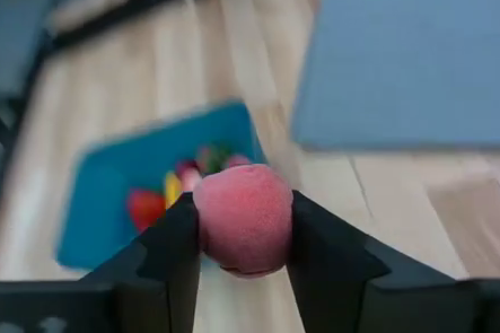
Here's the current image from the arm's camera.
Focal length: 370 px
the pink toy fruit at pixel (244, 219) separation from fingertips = 20 millimeters
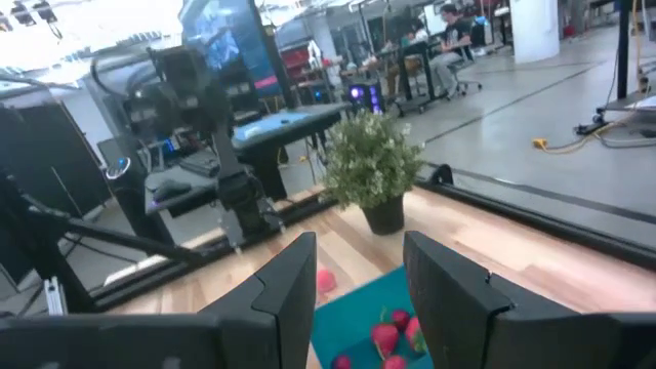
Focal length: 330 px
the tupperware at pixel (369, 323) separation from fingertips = 340 millimeters
